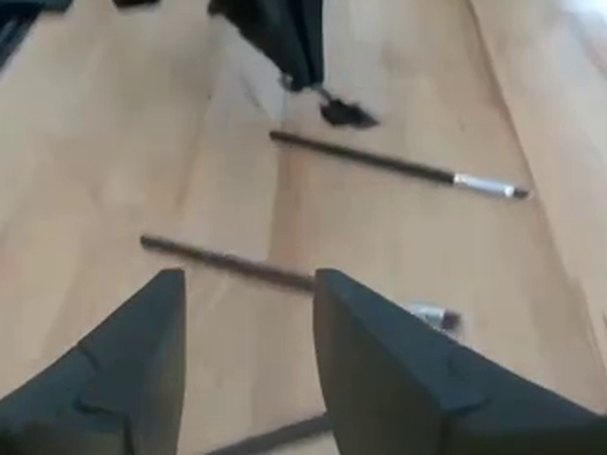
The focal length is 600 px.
Do you think point (24, 169) or point (491, 147) is closer to the camera?
point (24, 169)
Distance to point (65, 6) exceeds distance to point (530, 184) by how much (mm)?
94
Give me the depth of point (99, 71). I need it in mm.
388
Estimate the camera's range to point (289, 171). I need it in mm.
336
distance from camera to point (12, 76) (mm)?
378
For the log: distance between point (289, 171) and point (24, 169) (mm)?
150
what's the real distance point (99, 71) to point (12, 76)
I need it in mm.
60
